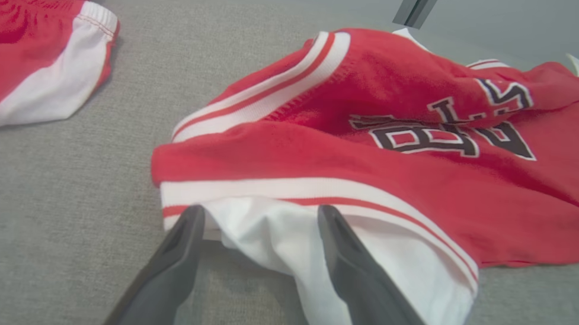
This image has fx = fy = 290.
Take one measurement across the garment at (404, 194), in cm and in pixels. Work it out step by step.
Real span ~ 14.4 cm
Opposite edges: (322, 33), (466, 314)
Span in pixels = sqrt((466 - 322)**2 + (314 - 33)**2) = 316 px
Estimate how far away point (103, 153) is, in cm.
15.4
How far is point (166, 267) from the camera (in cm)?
7.5
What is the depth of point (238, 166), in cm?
12.8
